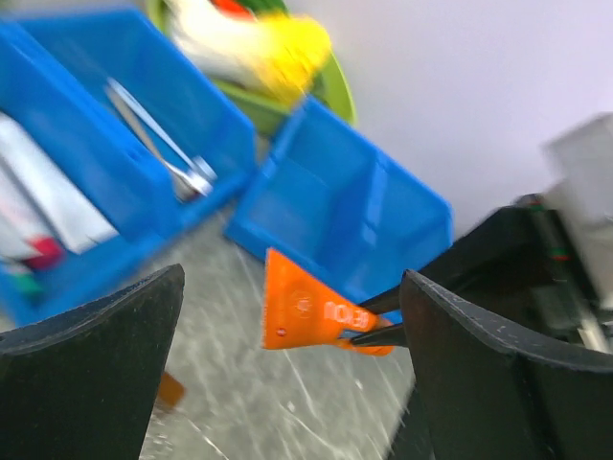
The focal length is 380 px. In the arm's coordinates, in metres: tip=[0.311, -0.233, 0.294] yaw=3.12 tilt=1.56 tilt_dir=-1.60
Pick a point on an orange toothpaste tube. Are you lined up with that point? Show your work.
Orange toothpaste tube: at (305, 313)
Going straight down, the gripper lands at: (258, 306)
Gap right in the picture ≈ 0.026 m
Gap up in the picture ≈ 0.005 m
Picture right, in the arm's axes = (cos(yaw), sin(yaw)) = (cos(3.12), sin(3.12)) = (-1.000, 0.022)
Picture up, in the arm's axes = (-sin(yaw), cos(yaw)) = (-0.022, -1.000)
Move = gap right × picture right + gap up × picture up = 0.026 × (-1.000, 0.022) + 0.005 × (-0.022, -1.000) = (-0.026, -0.004) m
Goal = tip + move = (0.311, -0.233) + (-0.026, -0.004) = (0.285, -0.237) m
Length of the move = √((-0.026)² + (-0.004)²) = 0.026 m
Lined up (within 0.02 m)? 0.026 ≥ 0.02, so no
